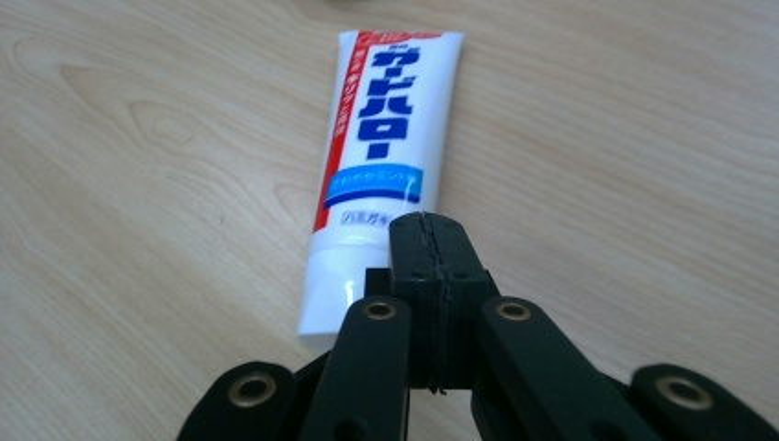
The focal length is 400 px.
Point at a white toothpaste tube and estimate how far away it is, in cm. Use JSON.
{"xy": [395, 65], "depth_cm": 16.7}
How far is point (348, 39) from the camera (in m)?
0.189
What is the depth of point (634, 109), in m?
0.175
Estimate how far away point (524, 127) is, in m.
0.176
